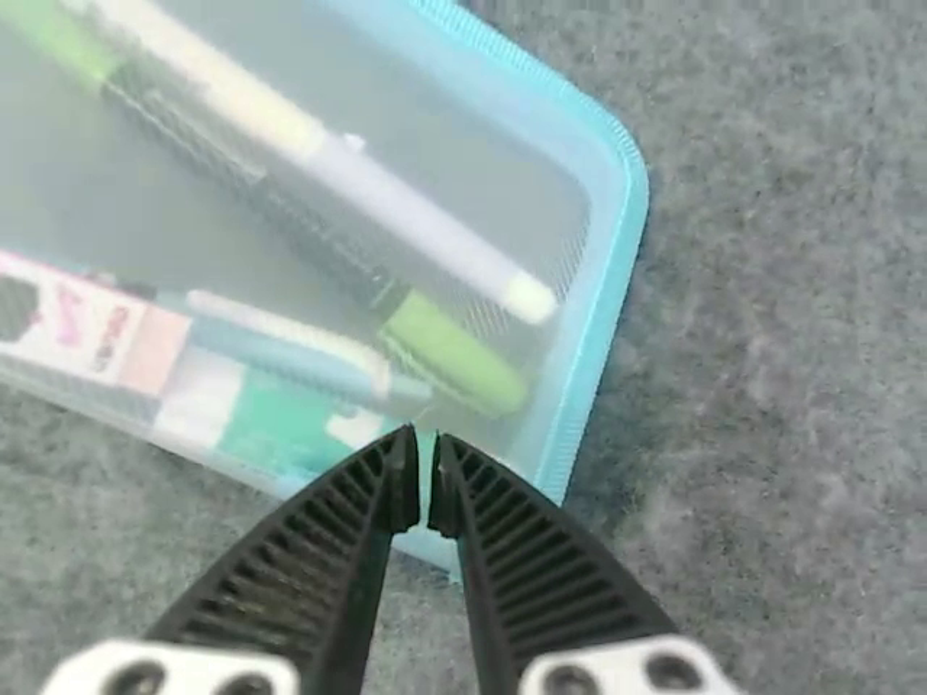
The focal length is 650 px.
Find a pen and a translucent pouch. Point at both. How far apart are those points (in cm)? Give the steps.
Pen: at (246, 102), depth: about 17.0 cm
Translucent pouch: at (304, 228), depth: about 16.7 cm
Gap across the image: about 3.7 cm
Depth gap = 17.0 - 16.7 = 0.3 cm
Total distance = sqrt(gap across the image^2 + depth gap^2) = sqrt(3.7^2 + 0.3^2) = 3.7 cm
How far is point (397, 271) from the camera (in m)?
0.169
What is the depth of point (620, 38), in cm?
20.0
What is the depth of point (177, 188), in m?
0.163
